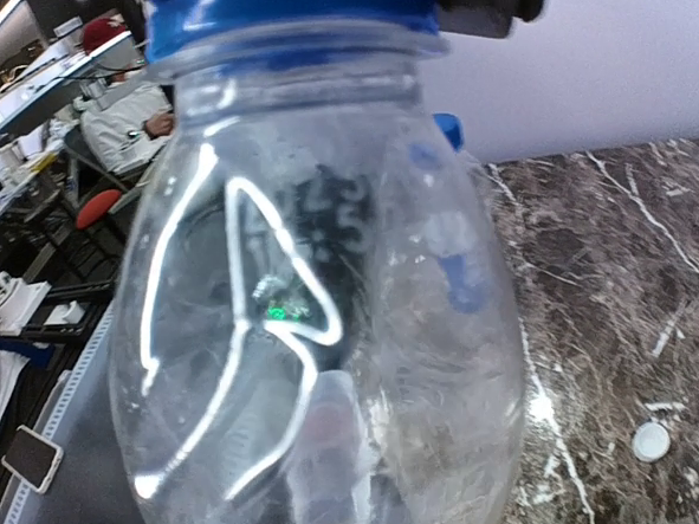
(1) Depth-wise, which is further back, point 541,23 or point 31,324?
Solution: point 31,324
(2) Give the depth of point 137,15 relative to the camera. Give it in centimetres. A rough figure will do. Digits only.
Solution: 51
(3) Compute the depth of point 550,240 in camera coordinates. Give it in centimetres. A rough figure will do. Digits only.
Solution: 45
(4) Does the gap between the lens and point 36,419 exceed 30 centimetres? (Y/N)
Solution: Y
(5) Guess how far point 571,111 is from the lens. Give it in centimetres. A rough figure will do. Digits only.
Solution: 55
